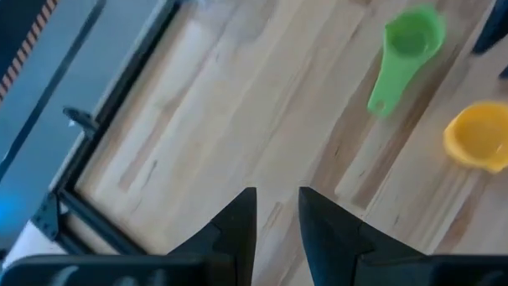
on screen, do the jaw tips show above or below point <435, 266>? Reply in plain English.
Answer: The jaw tips appear above point <435, 266> in the photo.
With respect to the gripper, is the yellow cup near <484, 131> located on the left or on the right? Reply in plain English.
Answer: Relative to my fingers, the yellow cup near <484, 131> is on my right.
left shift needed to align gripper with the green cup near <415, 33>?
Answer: Nope
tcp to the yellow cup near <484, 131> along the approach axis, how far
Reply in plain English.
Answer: Counting only the direction the gripper points, the yellow cup near <484, 131> is ahead of the jaw tips by 0.208 metres.
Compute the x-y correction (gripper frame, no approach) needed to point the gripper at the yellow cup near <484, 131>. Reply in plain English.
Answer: The sideways and vertical offset from the gripper's axis to the yellow cup near <484, 131> is 0.255 metres right and 0.028 metres down.
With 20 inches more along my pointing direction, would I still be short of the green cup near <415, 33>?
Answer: Nope
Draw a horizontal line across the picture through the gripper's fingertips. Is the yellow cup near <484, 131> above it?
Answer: Yep.
